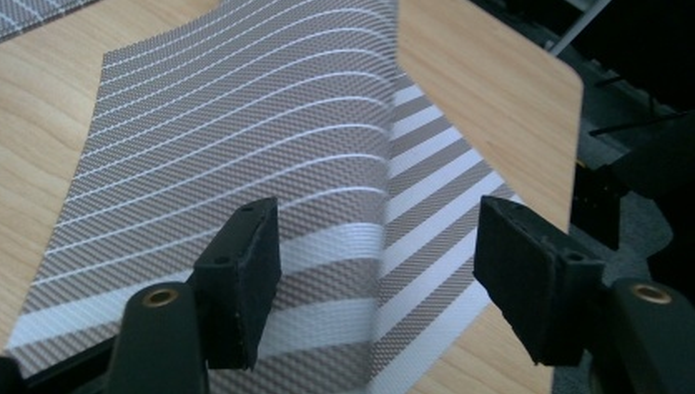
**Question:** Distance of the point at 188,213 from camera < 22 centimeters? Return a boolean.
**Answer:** true

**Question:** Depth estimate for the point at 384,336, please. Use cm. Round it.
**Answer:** approx. 18 centimeters

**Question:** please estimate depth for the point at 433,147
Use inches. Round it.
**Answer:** approx. 10 inches

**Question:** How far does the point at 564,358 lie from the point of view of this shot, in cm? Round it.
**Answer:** approx. 7 centimeters

